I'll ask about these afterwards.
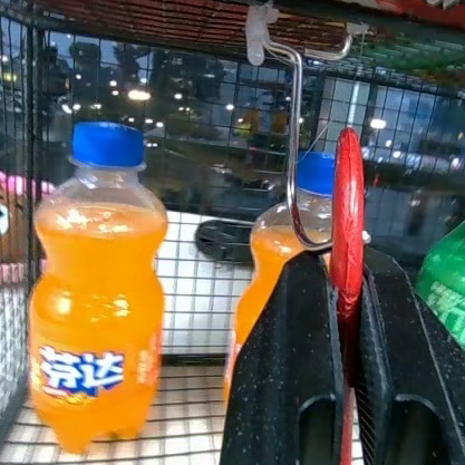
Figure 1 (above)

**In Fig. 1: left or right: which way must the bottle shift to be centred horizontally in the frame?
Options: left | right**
right

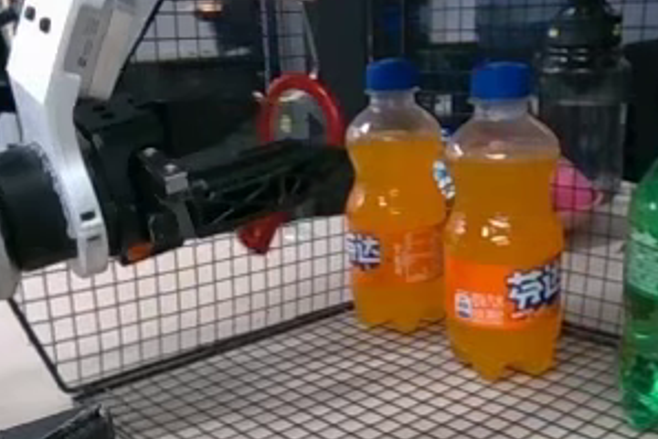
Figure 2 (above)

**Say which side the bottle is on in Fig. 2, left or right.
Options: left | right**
right

